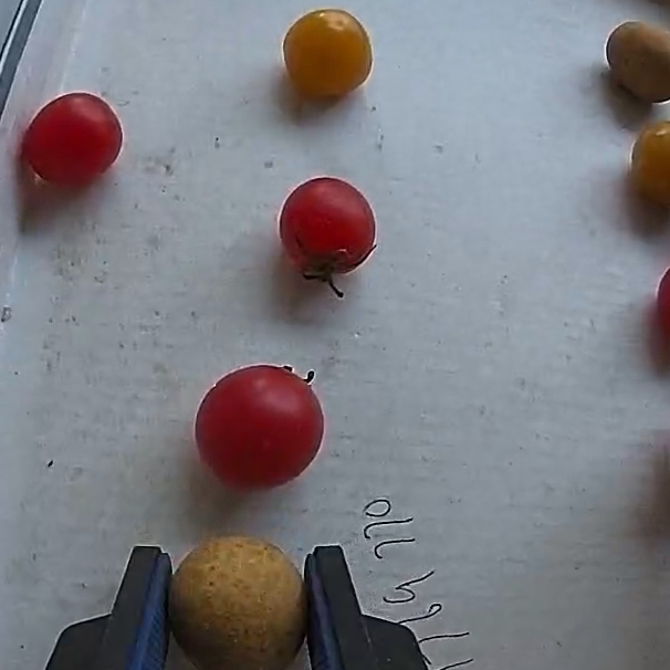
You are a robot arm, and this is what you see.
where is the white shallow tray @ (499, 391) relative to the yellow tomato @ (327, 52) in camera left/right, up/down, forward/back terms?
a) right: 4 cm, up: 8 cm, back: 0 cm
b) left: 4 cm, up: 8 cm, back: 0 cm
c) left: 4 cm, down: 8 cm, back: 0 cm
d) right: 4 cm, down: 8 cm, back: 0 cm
d
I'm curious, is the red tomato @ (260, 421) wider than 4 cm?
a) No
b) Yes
a
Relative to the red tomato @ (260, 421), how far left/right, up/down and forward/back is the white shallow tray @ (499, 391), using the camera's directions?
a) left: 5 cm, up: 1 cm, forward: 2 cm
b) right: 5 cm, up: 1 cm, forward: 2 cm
b
